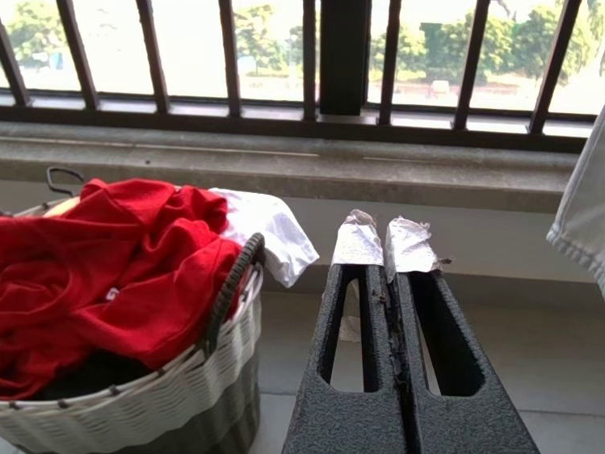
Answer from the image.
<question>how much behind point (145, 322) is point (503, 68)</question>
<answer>approximately 36.4 cm</answer>
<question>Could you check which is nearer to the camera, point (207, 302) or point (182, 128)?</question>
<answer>point (207, 302)</answer>
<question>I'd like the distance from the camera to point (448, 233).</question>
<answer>approximately 90.3 cm</answer>
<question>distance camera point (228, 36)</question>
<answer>approximately 90.9 cm</answer>
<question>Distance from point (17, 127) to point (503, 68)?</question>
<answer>approximately 89.2 cm</answer>
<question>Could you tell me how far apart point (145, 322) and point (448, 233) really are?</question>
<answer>approximately 57.0 cm</answer>
